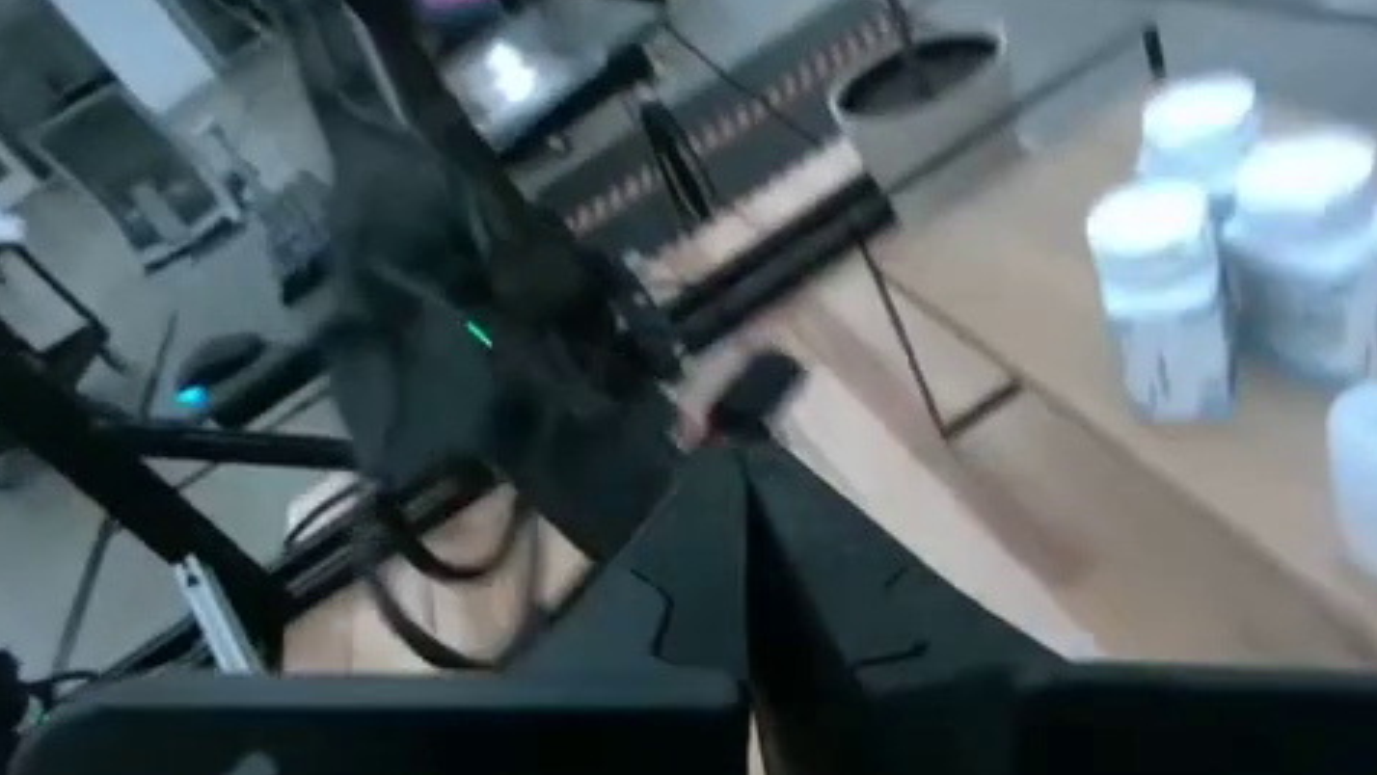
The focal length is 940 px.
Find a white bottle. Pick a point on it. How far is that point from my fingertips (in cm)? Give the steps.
Where the fingertips would meet: pixel (735, 490), depth: about 10.9 cm
White bottle: pixel (1147, 221), depth: about 33.2 cm
Ahead = object depth - fingertip depth = 33.2 - 10.9 = 22.3 cm
Right of the fingertips: about 16.8 cm
Down from the fingertips: about -5.7 cm
Straight-line distance = sqrt(ahead^2 + right^2 + down^2) = sqrt(22.3^2 + 16.8^2 + (-5.7)^2) = 28.5 cm
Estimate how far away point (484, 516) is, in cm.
79.6
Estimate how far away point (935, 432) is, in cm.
61.9
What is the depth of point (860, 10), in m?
3.552
